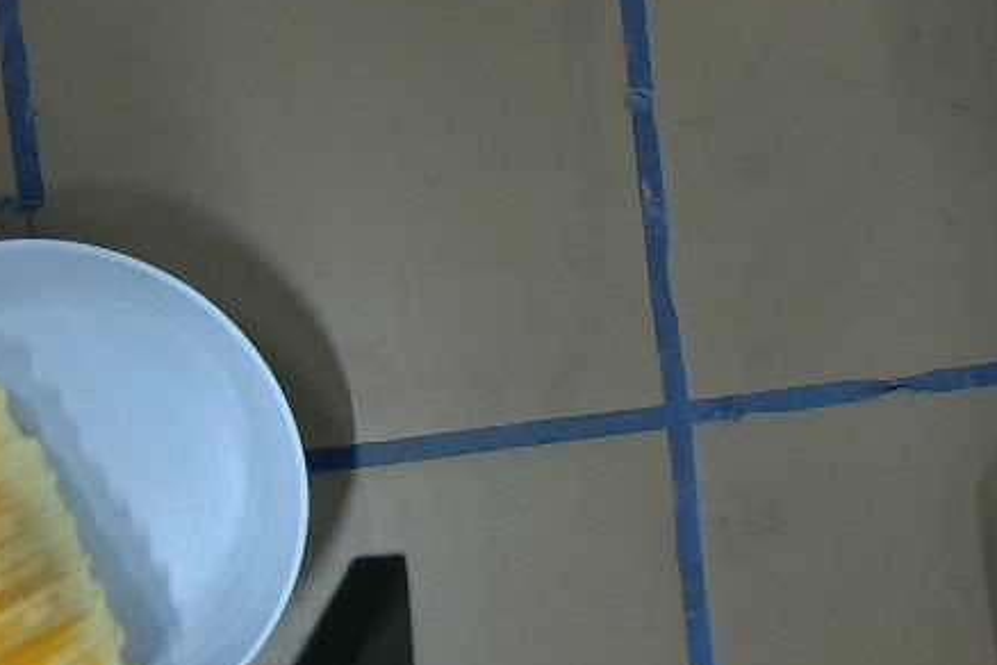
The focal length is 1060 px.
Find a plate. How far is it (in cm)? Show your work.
Pixel: (158, 415)
Opposite edges: (26, 240), (247, 661)
Span in pixels = √((247 - 26)² + (661 - 240)²) = 475 px
Real span ≈ 18.2 cm
Distance = focal length × real span / span in pixels = 1060 × 18.2 / 475 = 40.6 cm
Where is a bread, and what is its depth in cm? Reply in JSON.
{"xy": [17, 634], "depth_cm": 37.8}
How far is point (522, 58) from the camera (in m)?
0.43
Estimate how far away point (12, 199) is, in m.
0.42
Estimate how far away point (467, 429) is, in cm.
43.5
